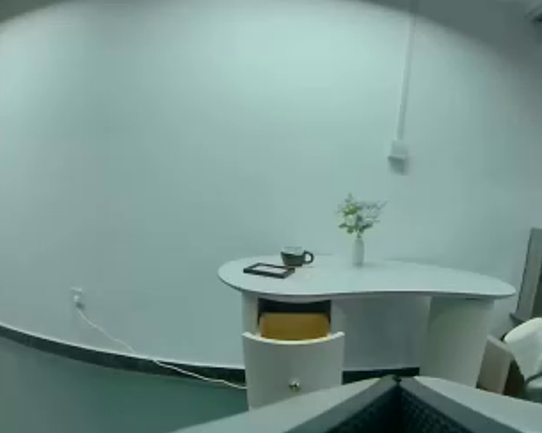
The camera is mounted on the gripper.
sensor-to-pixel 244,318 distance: 96.9 cm
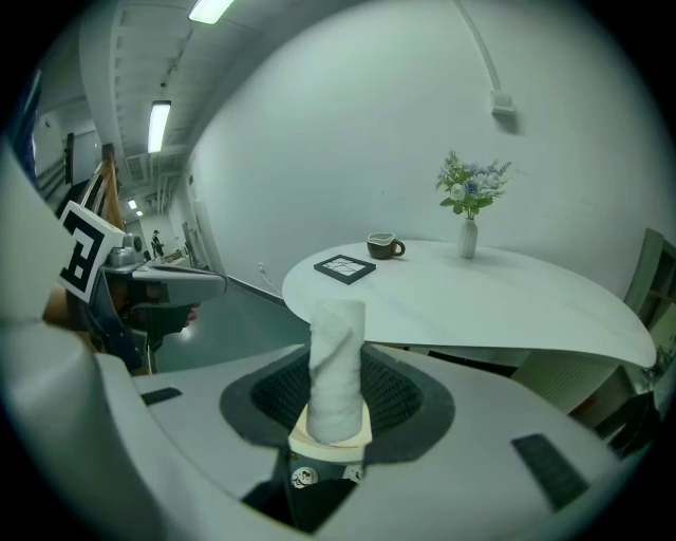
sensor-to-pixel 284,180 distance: 92.7 cm
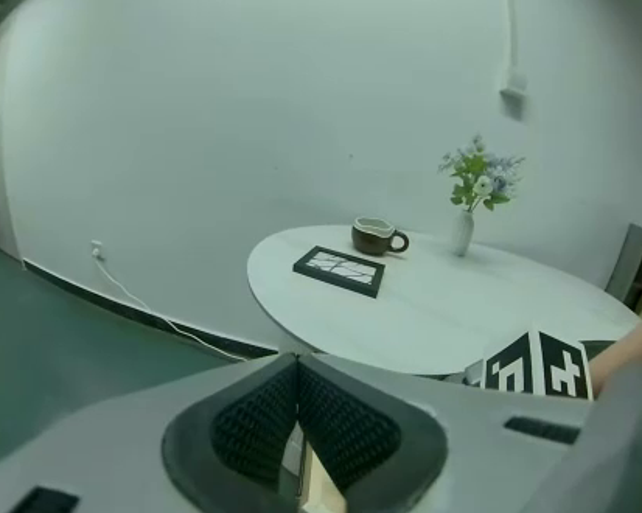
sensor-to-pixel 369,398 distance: 7.4 cm
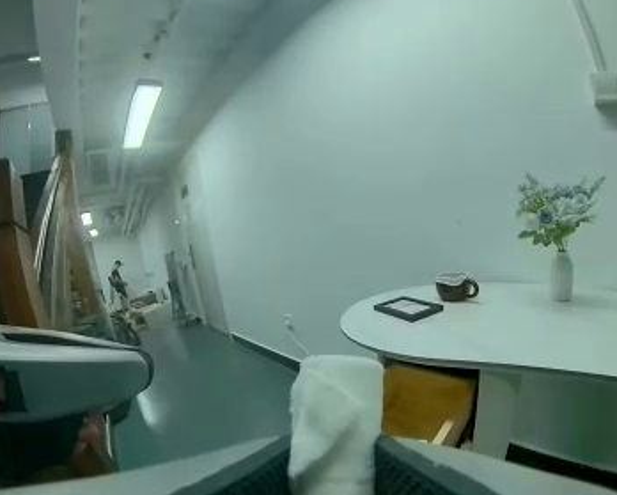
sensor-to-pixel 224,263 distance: 256.1 cm
